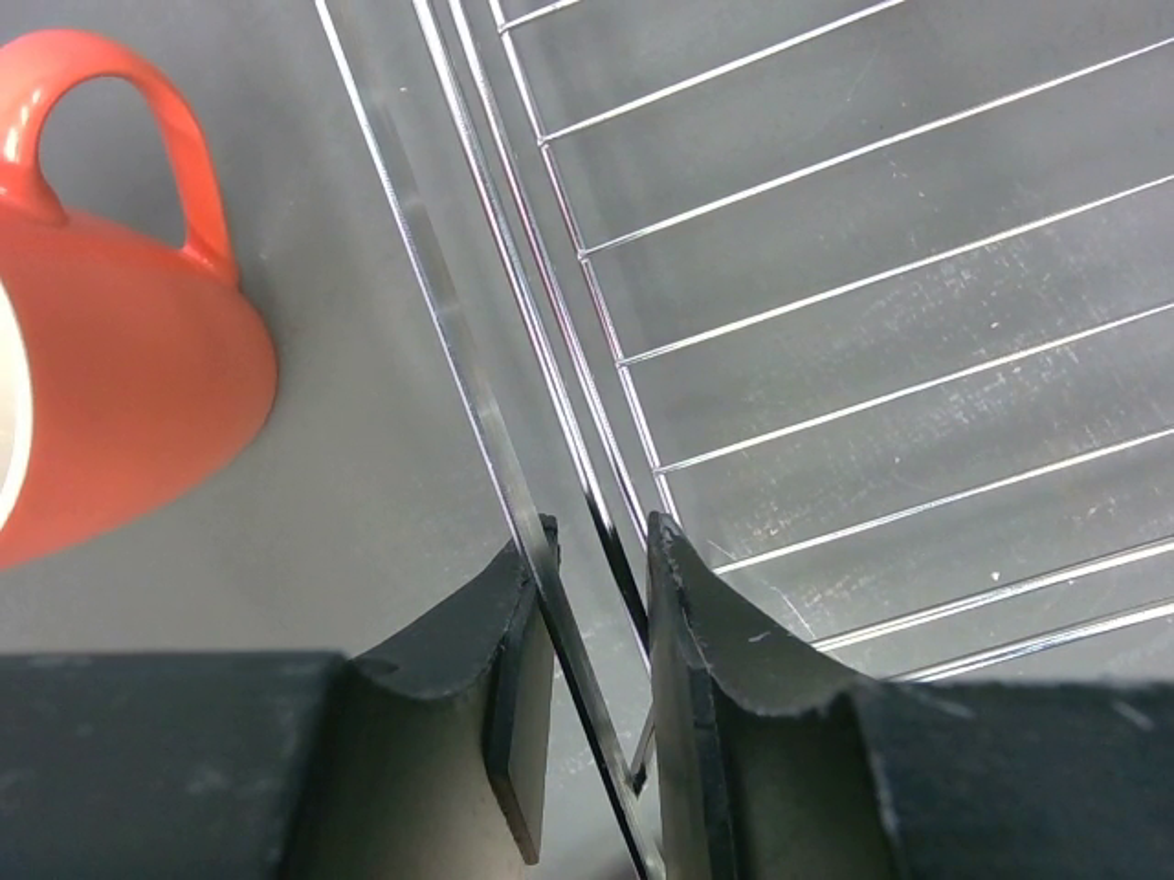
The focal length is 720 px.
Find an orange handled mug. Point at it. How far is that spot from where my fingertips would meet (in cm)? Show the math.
Where the fingertips would meet: at (601, 533), depth ~ 14.9 cm
Orange handled mug: at (136, 352), depth ~ 14.7 cm
Forward = object depth - fingertip depth = 14.7 - 14.9 = -0.2 cm
Right of the fingertips ~ -9.6 cm
Down from the fingertips ~ -3.7 cm
Straight-line distance = sqrt(forward**2 + right**2 + down**2) = sqrt((-0.2)**2 + (-9.6)**2 + (-3.7)**2) = 10.3 cm
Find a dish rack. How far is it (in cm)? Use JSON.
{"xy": [841, 261], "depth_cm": 20.1}
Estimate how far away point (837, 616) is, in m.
0.21
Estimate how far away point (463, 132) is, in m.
0.21
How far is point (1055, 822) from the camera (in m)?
0.03
